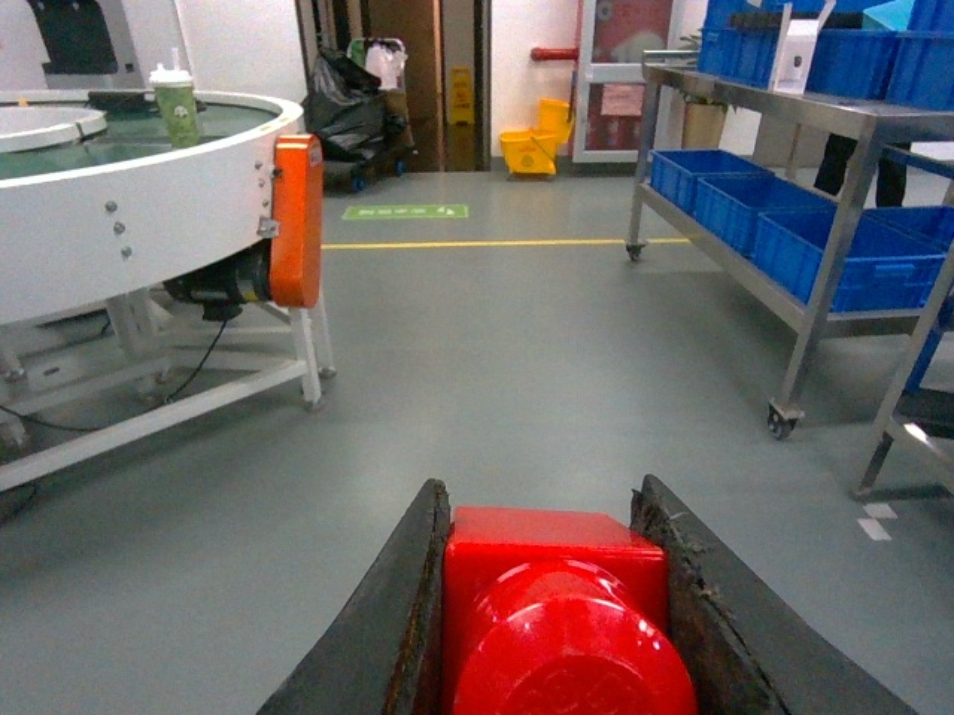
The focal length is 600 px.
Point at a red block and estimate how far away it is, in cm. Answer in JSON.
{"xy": [561, 617], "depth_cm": 6.8}
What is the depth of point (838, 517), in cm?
152.6
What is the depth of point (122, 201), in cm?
115.2
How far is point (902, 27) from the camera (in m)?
1.70
